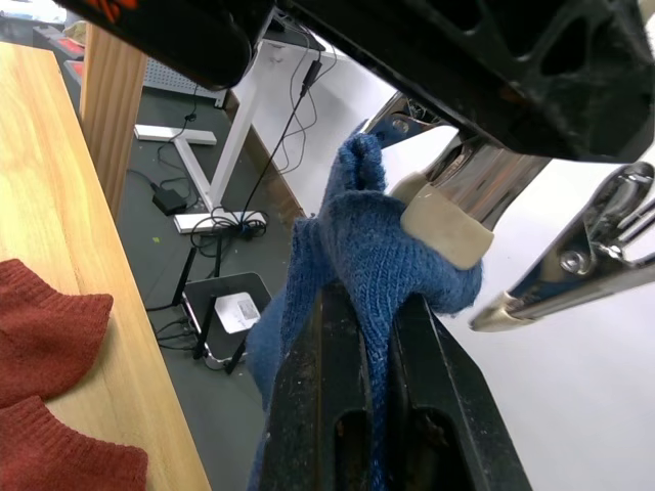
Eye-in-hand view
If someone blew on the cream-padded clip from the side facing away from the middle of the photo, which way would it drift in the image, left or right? Left.
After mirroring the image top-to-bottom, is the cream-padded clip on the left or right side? Right.
